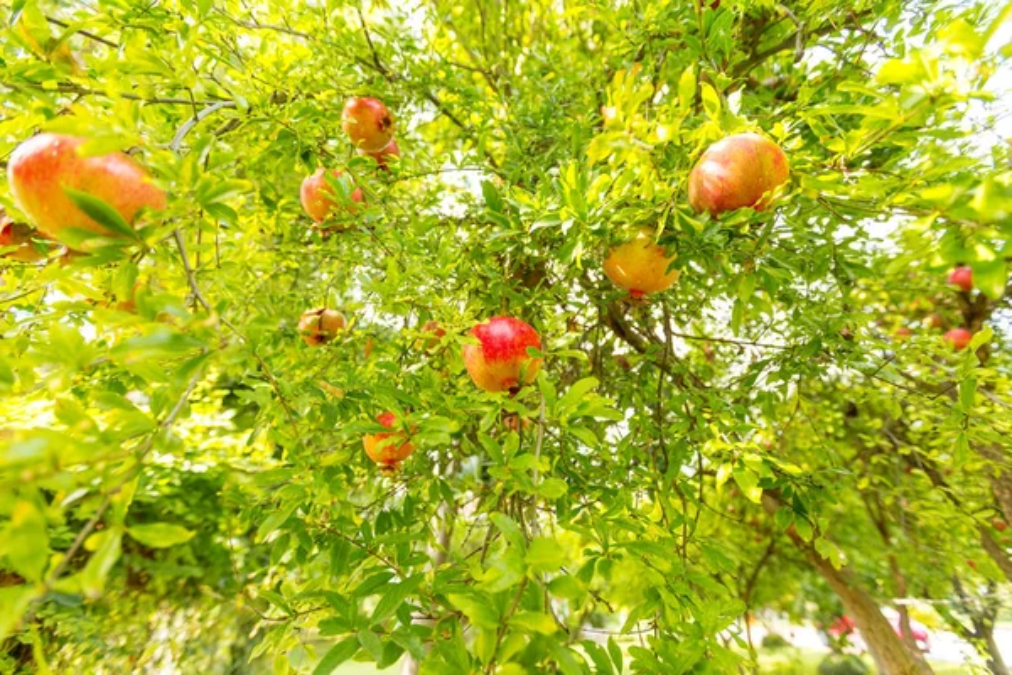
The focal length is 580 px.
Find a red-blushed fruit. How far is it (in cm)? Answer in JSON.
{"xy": [81, 176], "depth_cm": 36.3}
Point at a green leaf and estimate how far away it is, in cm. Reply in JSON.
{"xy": [102, 213], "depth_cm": 30.7}
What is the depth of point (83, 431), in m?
0.301
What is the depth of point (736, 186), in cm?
43.4
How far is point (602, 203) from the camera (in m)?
0.454
